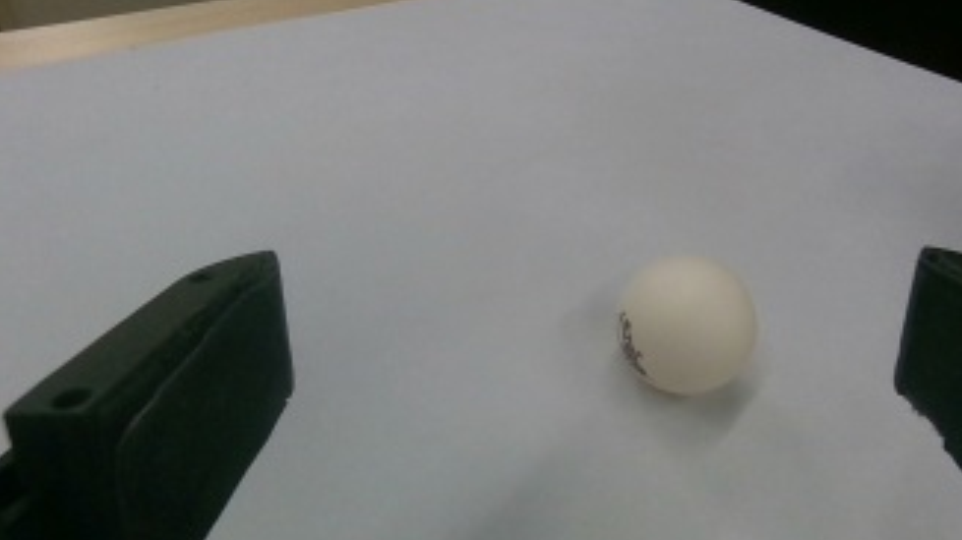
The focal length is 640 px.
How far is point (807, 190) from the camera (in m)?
0.296
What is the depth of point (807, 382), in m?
0.205
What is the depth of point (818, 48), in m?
0.440
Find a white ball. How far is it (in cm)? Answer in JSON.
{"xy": [686, 308], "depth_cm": 17.3}
